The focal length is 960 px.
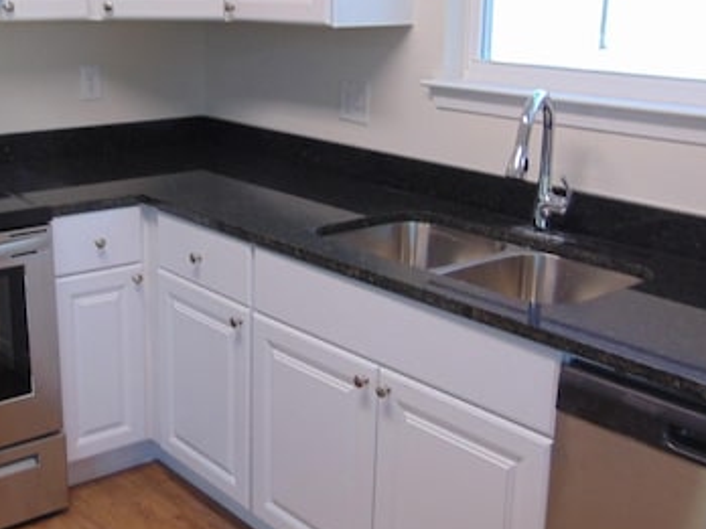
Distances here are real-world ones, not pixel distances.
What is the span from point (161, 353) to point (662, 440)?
155 cm

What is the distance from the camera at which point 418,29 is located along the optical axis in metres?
2.59

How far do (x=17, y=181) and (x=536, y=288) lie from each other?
148 cm

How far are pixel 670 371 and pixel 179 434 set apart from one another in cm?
159

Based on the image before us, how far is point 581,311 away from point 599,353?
0.56 ft

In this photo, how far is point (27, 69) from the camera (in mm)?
2927

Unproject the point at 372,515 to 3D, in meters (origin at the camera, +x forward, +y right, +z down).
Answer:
(2.14, 0.04, 0.55)

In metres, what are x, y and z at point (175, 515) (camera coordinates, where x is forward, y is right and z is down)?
(2.67, -0.49, 0.70)

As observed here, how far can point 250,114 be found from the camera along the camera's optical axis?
3203mm

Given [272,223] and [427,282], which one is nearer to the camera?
[427,282]

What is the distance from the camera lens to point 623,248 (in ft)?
7.22

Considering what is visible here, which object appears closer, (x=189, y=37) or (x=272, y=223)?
(x=272, y=223)

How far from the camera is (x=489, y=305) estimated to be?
1.78 meters

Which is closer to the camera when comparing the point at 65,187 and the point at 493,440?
the point at 493,440

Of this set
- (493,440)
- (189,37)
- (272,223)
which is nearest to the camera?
(493,440)

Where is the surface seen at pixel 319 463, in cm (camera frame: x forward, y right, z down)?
(226, -8, 46)

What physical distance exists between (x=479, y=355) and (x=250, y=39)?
171 centimetres

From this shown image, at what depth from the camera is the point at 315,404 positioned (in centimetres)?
223

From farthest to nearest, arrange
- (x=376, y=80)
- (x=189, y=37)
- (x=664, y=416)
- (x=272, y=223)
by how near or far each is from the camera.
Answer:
1. (x=189, y=37)
2. (x=376, y=80)
3. (x=272, y=223)
4. (x=664, y=416)

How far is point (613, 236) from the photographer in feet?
7.36

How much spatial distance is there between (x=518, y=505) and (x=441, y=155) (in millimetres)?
1075

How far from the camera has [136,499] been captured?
2.74 meters

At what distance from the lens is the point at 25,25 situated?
114 inches
